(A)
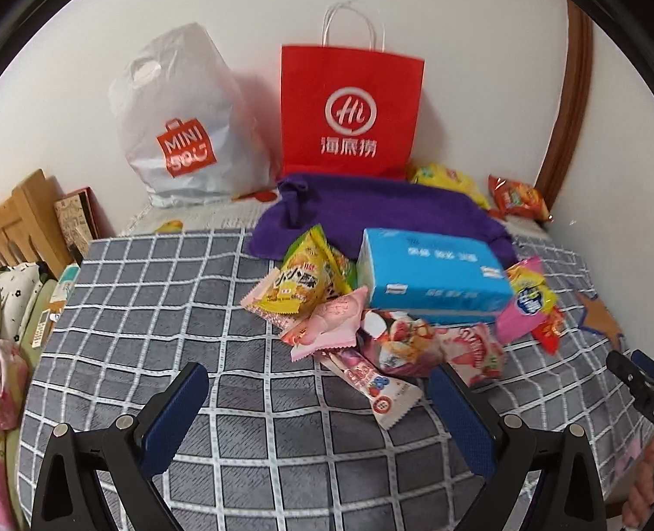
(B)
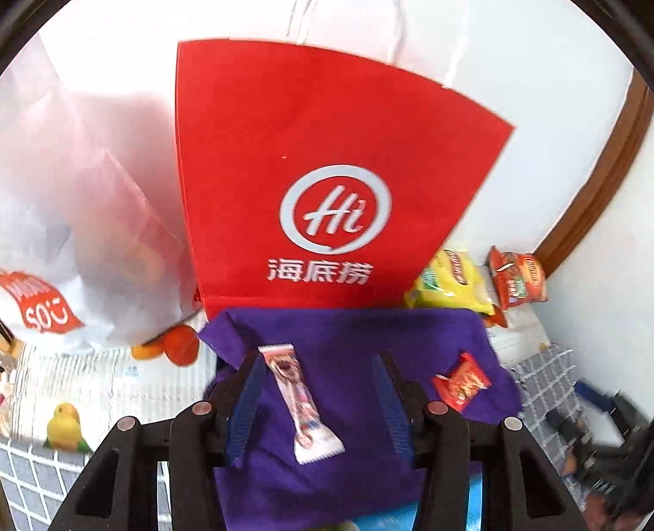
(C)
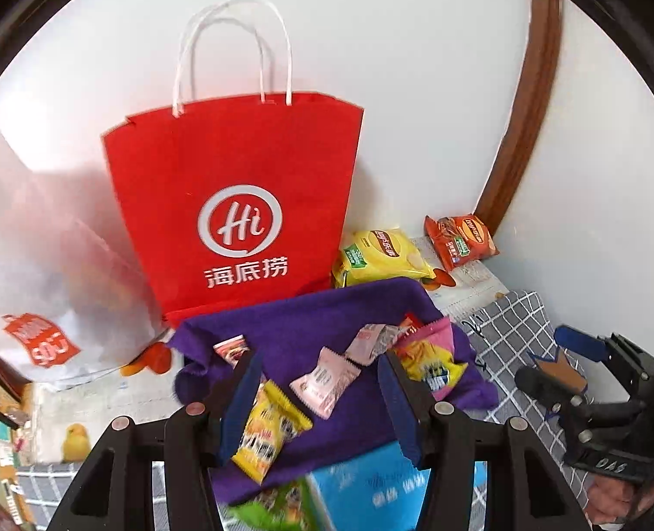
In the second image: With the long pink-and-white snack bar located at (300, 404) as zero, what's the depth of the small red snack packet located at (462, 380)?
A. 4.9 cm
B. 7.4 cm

A

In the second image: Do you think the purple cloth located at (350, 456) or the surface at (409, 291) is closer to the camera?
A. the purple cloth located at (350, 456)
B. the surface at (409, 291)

A

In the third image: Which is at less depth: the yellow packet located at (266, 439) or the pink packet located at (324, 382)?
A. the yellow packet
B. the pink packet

A

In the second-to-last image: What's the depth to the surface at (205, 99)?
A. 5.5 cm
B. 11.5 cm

B

